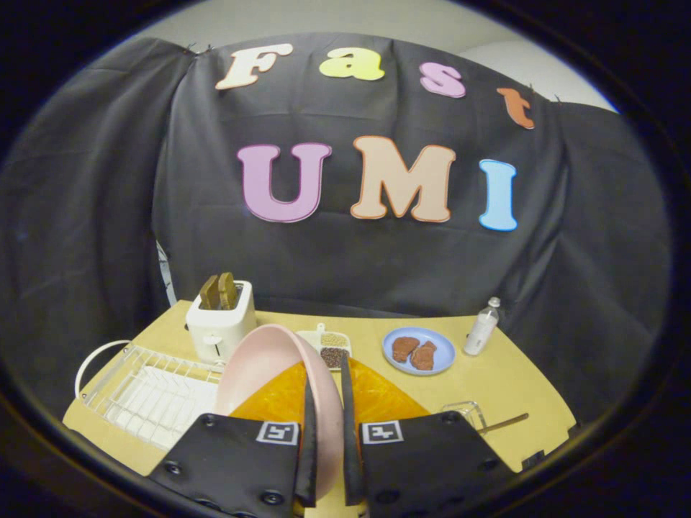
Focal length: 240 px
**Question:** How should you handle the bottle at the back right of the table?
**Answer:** Grip it gently and keep it upright

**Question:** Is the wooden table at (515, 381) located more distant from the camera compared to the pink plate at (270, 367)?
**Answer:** yes

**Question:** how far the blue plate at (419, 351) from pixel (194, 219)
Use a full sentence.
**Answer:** A straight line from the blue plate at (419, 351) to pixel (194, 219) would be 887 mm long.

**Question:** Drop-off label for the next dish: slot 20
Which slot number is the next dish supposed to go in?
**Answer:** The next dish should go in slot 20.

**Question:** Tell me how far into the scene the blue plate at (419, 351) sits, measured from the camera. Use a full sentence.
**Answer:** Looking through the camera, the blue plate at (419, 351) is about 552 mm away.

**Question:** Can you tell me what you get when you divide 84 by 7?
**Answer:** 84 divided by 7 is 12.

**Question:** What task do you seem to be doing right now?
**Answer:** Moving a dish with the gripper

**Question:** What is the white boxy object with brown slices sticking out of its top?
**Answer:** A toaster

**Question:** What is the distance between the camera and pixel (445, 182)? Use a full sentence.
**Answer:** From the lens, pixel (445, 182) is about 730 mm away.

